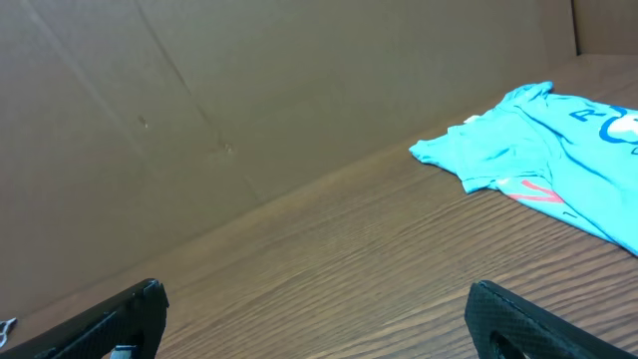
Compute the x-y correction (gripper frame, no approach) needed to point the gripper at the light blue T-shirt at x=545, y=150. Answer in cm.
28.4cm to the right; 6.3cm down
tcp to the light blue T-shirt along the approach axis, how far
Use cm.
30.8cm
